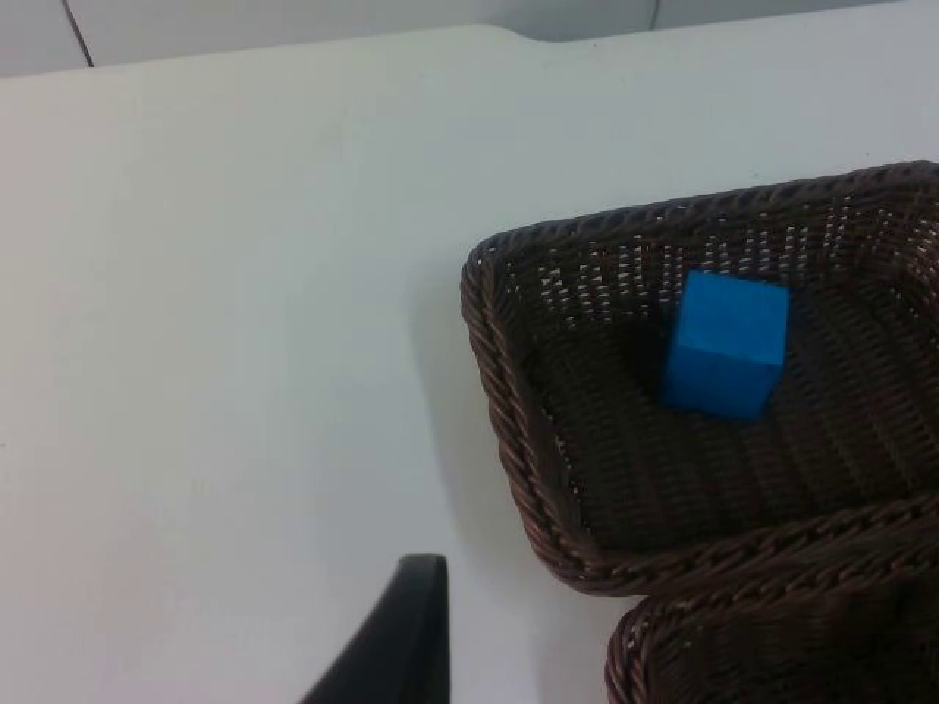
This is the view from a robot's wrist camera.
Operator: To move the dark brown woven wicker basket at (643, 497) farther from the middle of the picture, which way would it have to go, left or right?
Robot: Right
Operator: Looking at this photo directly, which side of the picture is the dark brown woven wicker basket at (643, 497) on, left or right?
Robot: Right
